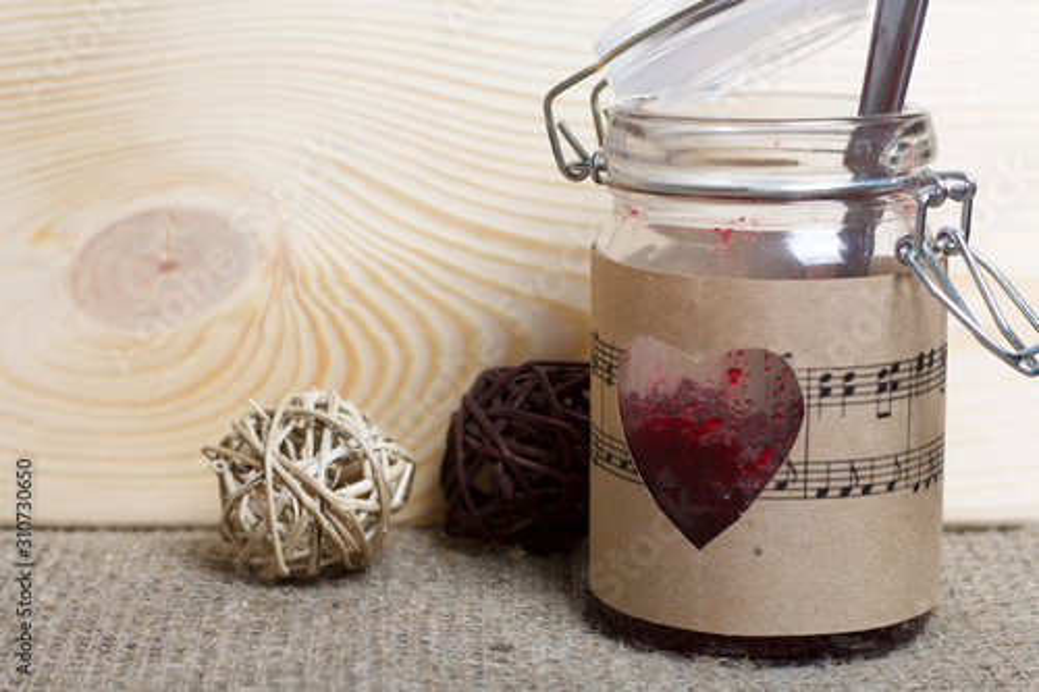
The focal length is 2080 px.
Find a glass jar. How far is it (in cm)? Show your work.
Position in the image: (765, 379)
Endpoints: (761, 96), (769, 657)
Apparent size = √((769 − 761)² + (657 − 96)²) = 561 px
Physical size ≈ 13.3 cm
Depth = focal length × physical size / apparent size = 2080 × 13.3 / 561 = 49.3 cm
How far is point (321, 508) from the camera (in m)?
0.53
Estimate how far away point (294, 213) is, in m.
0.58
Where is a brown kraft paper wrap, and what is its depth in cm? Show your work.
Position in the image: (828, 476)
Endpoints: (761, 634), (807, 281)
Apparent size = √((807 − 761)² + (634 − 281)²) = 356 px
Physical size ≈ 8.4 cm
Depth = focal length × physical size / apparent size = 2080 × 8.4 / 356 = 49.1 cm
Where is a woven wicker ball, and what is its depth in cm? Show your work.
Position in the image: (308, 485)
Endpoints: (221, 499), (414, 466)
Apparent size = √((414 − 221)² + (499 − 466)²) = 196 px
Physical size ≈ 5.1 cm
Depth = focal length × physical size / apparent size = 2080 × 5.1 / 196 = 54.1 cm
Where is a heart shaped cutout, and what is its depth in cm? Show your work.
Position in the image: (707, 431)
Endpoints: (695, 360), (724, 530)
Apparent size = √((724 − 695)² + (530 − 360)²) = 172 px
Physical size ≈ 4.1 cm
Depth = focal length × physical size / apparent size = 2080 × 4.1 / 172 = 49.6 cm
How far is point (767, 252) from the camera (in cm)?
49.5
